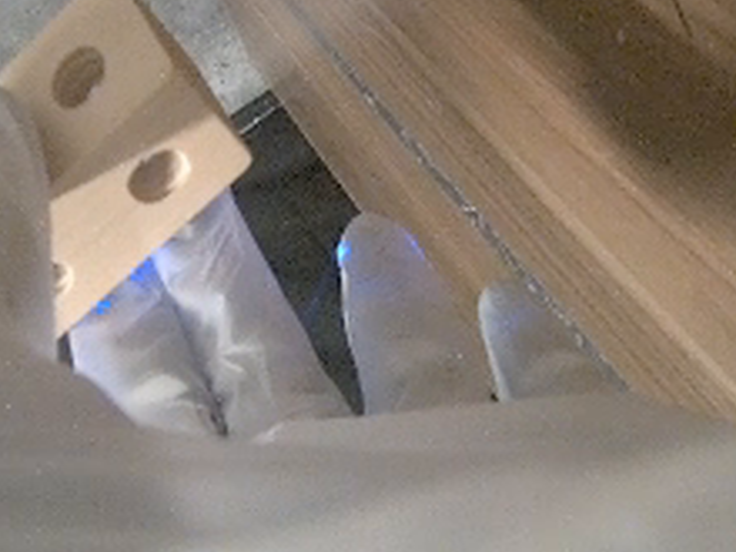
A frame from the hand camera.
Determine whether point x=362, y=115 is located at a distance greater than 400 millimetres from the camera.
yes

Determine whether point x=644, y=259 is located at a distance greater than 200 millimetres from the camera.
yes

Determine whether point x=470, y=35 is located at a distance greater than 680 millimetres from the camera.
no

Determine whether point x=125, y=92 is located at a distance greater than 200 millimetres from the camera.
no

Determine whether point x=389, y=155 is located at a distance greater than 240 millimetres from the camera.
yes

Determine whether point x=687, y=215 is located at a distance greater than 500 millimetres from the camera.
no

